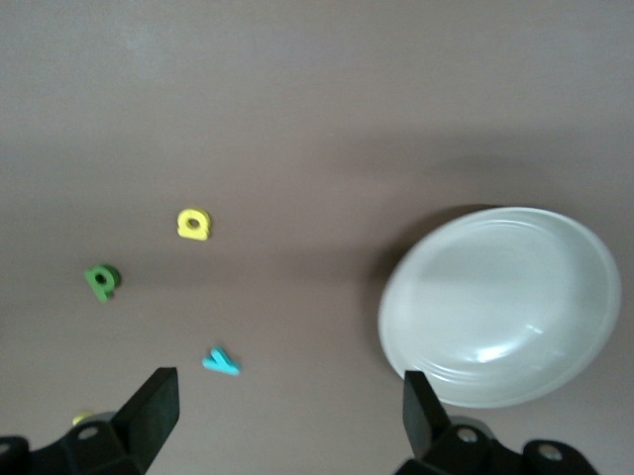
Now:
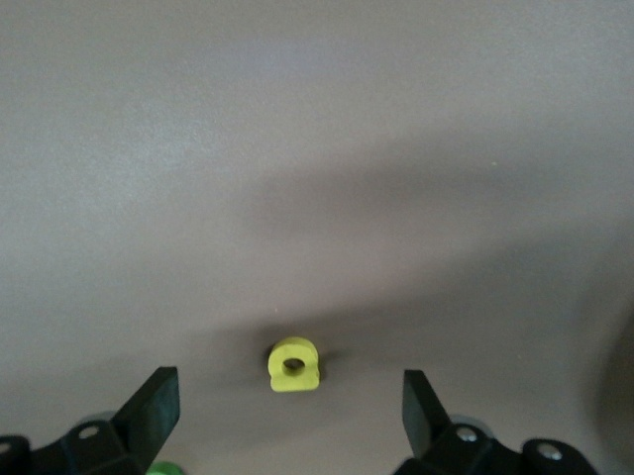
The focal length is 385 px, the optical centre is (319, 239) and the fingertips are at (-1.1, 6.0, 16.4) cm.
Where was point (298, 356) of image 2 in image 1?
[197, 218]
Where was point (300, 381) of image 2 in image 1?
[195, 233]
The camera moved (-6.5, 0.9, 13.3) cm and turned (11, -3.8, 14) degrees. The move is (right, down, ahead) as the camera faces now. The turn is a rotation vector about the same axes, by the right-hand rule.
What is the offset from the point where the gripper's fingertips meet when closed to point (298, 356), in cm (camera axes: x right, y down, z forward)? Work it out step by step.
Same point in image 1: (197, 218)
Lens distortion: small
Corrected for the turn = (197, 218) rotated by (-11, 3.8, -14) degrees = (230, 318)
Parallax in x = 230 − 298 = -68 px
Pixels from centre = 230 − 319 = -89 px
Depth = (focal length × move right − pixels from centre × move ahead) / parallax = (385 × (-6.5) − (-89) × 13.3) / (-68) = (-2502.5 − (-1183.7)) / (-68) = -1318.8 / (-68) = 19.4 cm
Right of the camera = (x − centre x) × depth / focal length = (298 − 319) × 19.4 / 385 = -1.1 cm
Down from the camera = (y − centre y) × depth / focal length = (356 − 239) × 19.4 / 385 = 5.9 cm
Offset = (right, down, depth) − fingertips = (-1.1, 5.9, 19.4) − (-1.1, 6.0, 16.4) = (0.0, -0.1, 3.0) cm
Would the fingertips close on that exact spot? no
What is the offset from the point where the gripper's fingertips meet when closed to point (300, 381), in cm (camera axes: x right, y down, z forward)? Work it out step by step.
Same point in image 1: (195, 233)
Lens distortion: small
Corrected for the turn = (195, 233) rotated by (-11, 3.8, -14) degrees = (231, 334)
Parallax in x = 231 − 300 = -69 px
Pixels from centre = 231 − 319 = -88 px
Depth = (focal length × move right − pixels from centre × move ahead) / parallax = (385 × (-6.5) − (-88) × 13.3) / (-69) = (-2502.5 − (-1170.4)) / (-69) = -1332.1 / (-69) = 19.3 cm
Right of the camera = (x − centre x) × depth / focal length = (300 − 319) × 19.3 / 385 = -1.0 cm
Down from the camera = (y − centre y) × depth / focal length = (381 − 239) × 19.3 / 385 = 7.1 cm
Offset = (right, down, depth) − fingertips = (-1.0, 7.1, 19.3) − (-1.1, 6.0, 16.4) = (0.1, 1.1, 2.9) cm
Would the fingertips close on that exact spot? no
